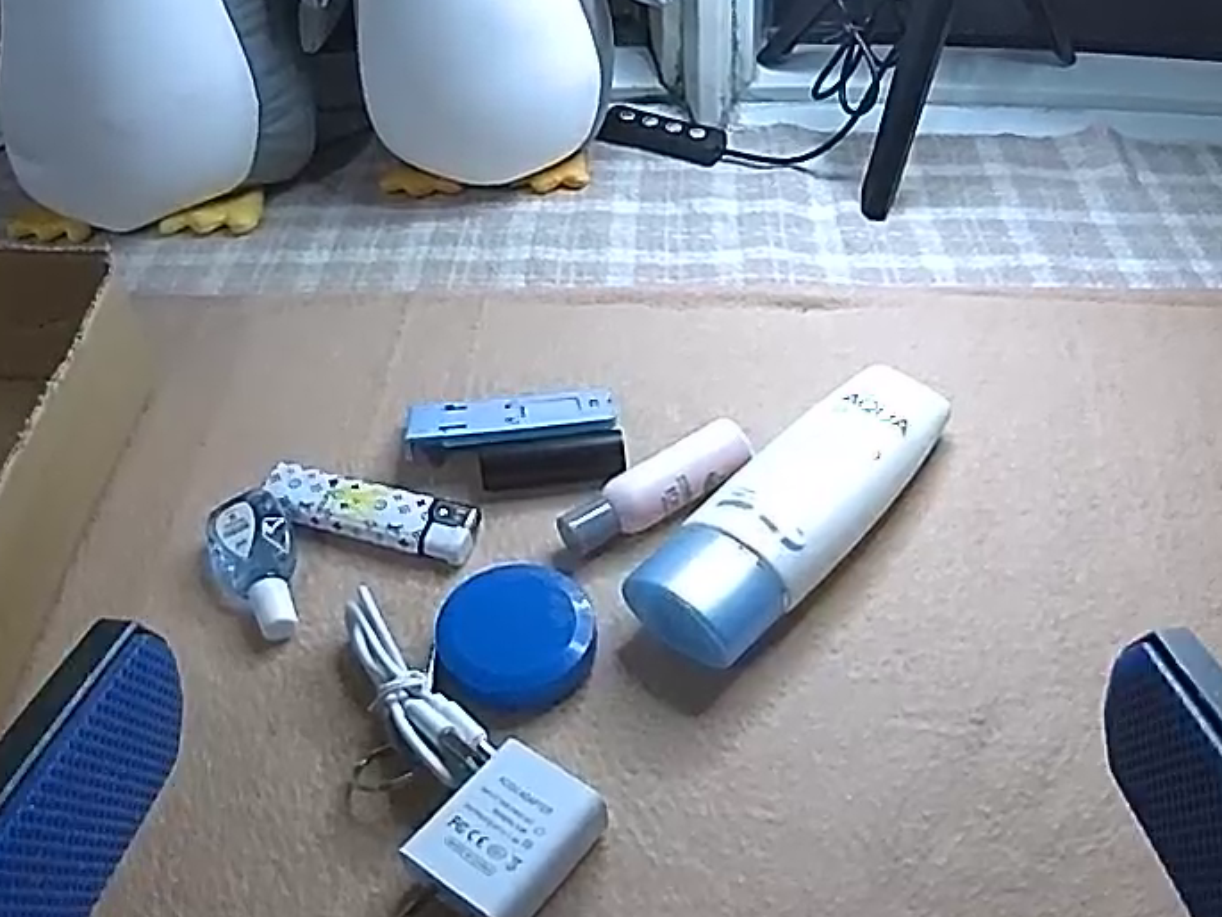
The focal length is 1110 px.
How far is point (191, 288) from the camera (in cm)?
49.6
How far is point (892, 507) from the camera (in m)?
0.378
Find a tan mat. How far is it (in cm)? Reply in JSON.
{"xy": [1171, 503], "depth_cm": 37.1}
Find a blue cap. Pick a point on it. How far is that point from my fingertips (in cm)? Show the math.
Where the fingertips would meet: at (647, 618), depth: about 12.9 cm
Blue cap: at (516, 636), depth: about 32.5 cm
Ahead = object depth - fingertip depth = 32.5 - 12.9 = 19.6 cm
Right of the fingertips: about -3.8 cm
Down from the fingertips: about 6.1 cm
Total distance = sqrt(ahead^2 + right^2 + down^2) = sqrt(19.6^2 + (-3.8)^2 + 6.1^2) = 20.9 cm
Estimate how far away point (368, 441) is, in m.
0.410
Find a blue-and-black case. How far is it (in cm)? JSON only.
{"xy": [516, 425], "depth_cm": 39.1}
